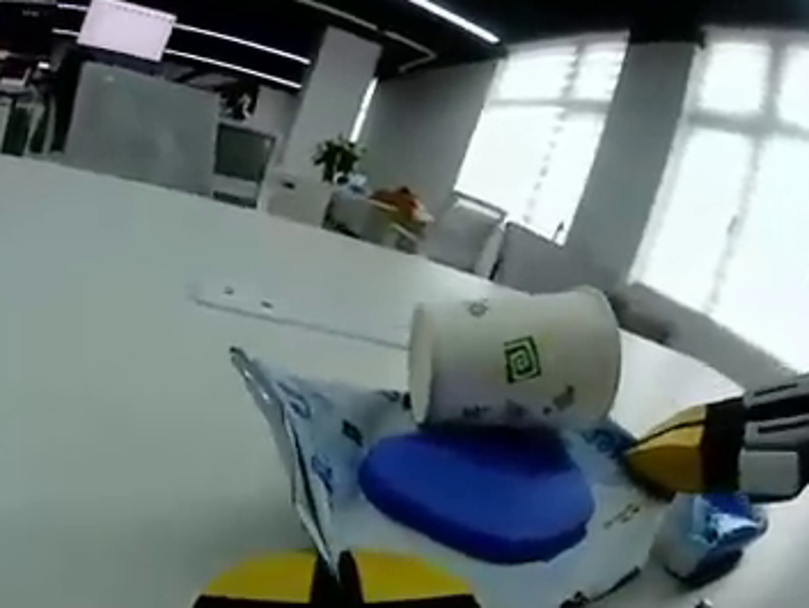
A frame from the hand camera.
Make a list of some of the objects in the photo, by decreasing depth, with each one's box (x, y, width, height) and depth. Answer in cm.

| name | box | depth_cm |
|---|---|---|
| green potted plant | [312, 135, 50, 49] | 345.1 |
| white chair | [259, 170, 76, 57] | 300.3 |
| white chair | [0, 99, 44, 57] | 288.6 |
| white chair | [422, 193, 84, 85] | 259.5 |
| white chair | [213, 119, 64, 87] | 236.5 |
| white chair | [493, 223, 114, 71] | 172.5 |
| white chair | [64, 64, 156, 131] | 120.7 |
| white blue plastic packet | [655, 493, 113, 92] | 19.9 |
| white paper cup | [408, 287, 213, 142] | 19.6 |
| blue oval object | [360, 429, 234, 135] | 16.9 |

